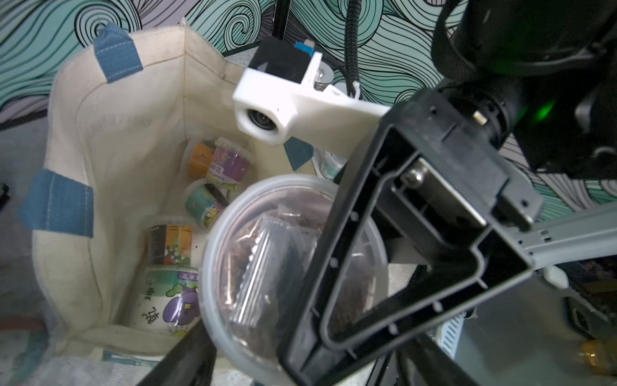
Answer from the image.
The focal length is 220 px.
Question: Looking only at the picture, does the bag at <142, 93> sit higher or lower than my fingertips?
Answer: higher

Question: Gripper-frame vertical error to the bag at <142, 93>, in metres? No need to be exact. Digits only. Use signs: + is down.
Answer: -0.08

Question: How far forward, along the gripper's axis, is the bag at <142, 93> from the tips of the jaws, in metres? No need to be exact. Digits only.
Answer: 0.21

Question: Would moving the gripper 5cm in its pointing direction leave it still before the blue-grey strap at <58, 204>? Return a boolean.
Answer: true

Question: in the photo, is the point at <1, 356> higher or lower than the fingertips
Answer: lower

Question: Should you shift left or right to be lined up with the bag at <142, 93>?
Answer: left

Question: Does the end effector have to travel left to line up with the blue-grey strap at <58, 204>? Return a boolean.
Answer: true

